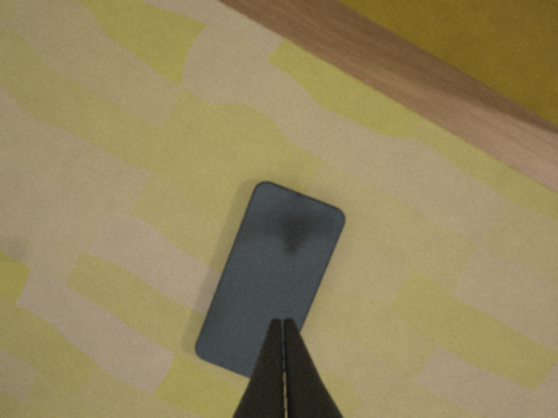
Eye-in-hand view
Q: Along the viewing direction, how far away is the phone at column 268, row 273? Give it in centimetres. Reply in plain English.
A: Roughly 26.7 centimeters from the viewpoint.
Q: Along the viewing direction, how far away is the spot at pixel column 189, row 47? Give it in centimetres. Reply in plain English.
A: Estimated at 26.1 centimeters.
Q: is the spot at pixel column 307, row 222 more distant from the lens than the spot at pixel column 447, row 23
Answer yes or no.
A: no
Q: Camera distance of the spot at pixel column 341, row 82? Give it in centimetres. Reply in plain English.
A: The camera is 25.8 centimeters from the spot at pixel column 341, row 82.
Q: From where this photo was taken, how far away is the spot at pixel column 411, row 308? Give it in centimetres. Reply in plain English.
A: Approximately 27.2 centimeters.
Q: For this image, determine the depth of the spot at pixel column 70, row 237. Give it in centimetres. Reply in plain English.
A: Around 28.0 centimeters.
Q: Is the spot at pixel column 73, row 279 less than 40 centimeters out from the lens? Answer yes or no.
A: yes
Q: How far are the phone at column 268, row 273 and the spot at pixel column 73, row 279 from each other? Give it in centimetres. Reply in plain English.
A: Just about 16.5 centimeters.
